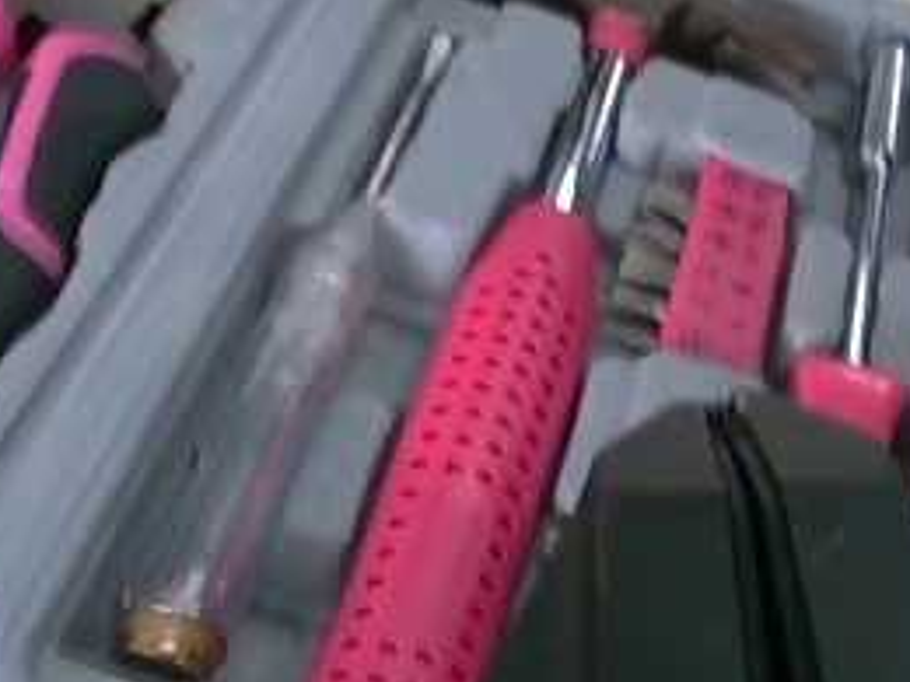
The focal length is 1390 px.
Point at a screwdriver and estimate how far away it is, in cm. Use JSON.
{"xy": [421, 617], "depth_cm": 16.5}
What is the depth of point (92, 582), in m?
0.162
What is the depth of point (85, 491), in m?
0.165
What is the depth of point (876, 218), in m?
0.244
